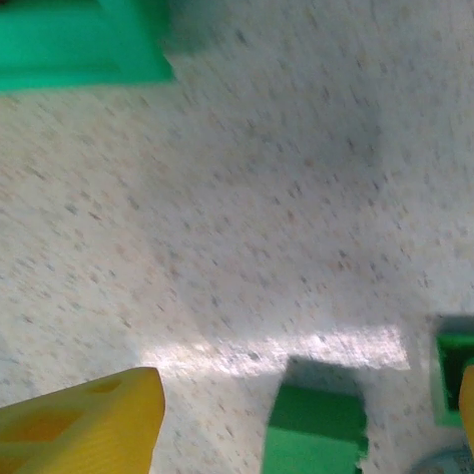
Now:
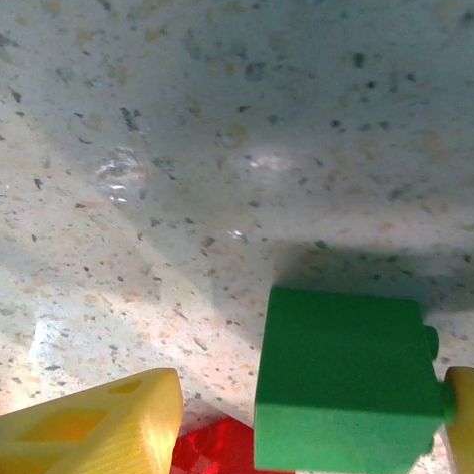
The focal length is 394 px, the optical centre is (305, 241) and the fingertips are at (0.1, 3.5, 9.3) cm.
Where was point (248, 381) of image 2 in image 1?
[255, 465]
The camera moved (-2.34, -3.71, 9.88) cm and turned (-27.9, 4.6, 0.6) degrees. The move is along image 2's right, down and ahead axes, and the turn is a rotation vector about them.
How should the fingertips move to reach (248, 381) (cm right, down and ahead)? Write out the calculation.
Match in image 1: (255, 465)
Lens distortion: small
Corrected for the turn = (255, 465) rotated by (27.9, -4.6, -0.6) degrees = (232, 255)
Shift in y = 255 - 381 = -126 px
Pixels from centre = 255 - 241 = 14 px
Depth = (focal length * move down - pixels from centre * move ahead) / shift = (394 * (-3.71) - 14 * 9.88) / (-126) = (-1461.74 - 138.32) / (-126) = -1600.06 / (-126) = 12.7 cm
Right of the camera = (x - centre x) * depth / focal length = (248 - 305) * 12.7 / 394 = -1.8 cm
Down from the camera = (y - centre y) * depth / focal length = (381 - 241) * 12.7 / 394 = 4.5 cm
From the fingertips = (right, down, depth) - fingertips = (-1.8, 4.5, 12.7) - (0.1, 3.5, 9.3) = (-1.9, 1.0, 3.4) cm
Between the fingers? no
